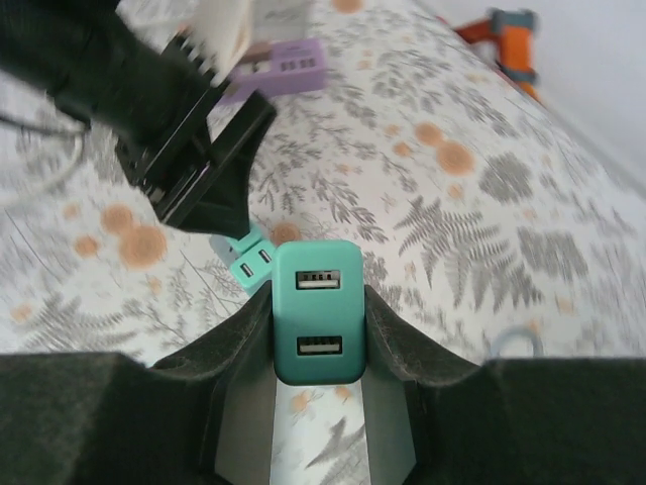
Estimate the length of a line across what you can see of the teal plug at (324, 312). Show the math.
Actual size ~ 2.5 cm
Endpoints: (274, 314), (363, 311)
Apparent size = sqrt((363 - 274)**2 + (314 - 311)**2) = 89 px
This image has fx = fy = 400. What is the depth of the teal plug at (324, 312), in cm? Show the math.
Distance from the camera = focal length * actual size / apparent size = 400 * 2.5 / 89 = 11.2 cm
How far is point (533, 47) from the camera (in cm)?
46.1
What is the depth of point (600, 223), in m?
0.412
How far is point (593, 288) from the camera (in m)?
0.387
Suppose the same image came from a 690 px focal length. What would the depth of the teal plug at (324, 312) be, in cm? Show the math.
Distance from the camera = focal length * actual size / apparent size = 690 * 2.5 / 89 = 19.4 cm
